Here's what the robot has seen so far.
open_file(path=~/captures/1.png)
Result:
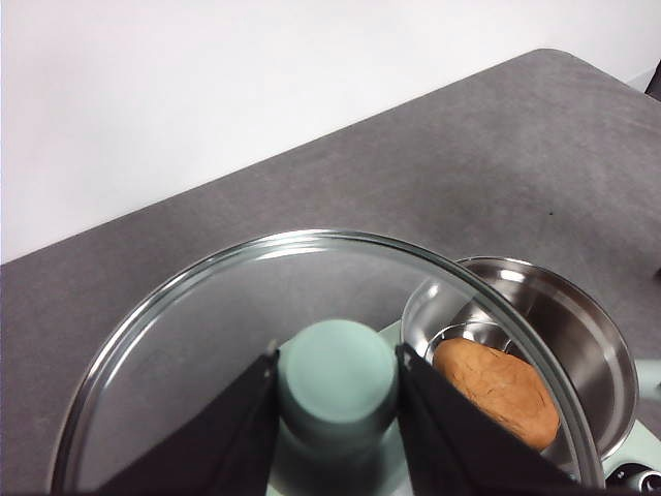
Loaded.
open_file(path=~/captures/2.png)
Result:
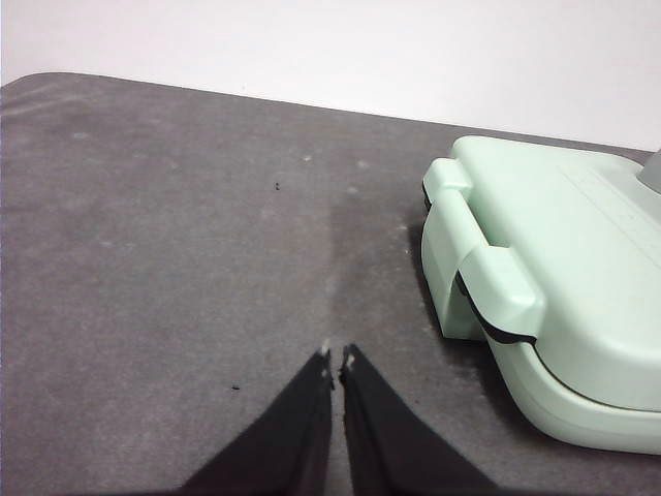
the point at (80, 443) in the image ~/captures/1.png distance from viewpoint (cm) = 14
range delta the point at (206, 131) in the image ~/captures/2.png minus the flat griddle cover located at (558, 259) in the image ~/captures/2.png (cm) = 30
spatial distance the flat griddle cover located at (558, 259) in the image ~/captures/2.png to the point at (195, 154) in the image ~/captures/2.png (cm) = 38
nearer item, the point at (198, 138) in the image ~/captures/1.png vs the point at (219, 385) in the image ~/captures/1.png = point at (219, 385) in the image ~/captures/1.png
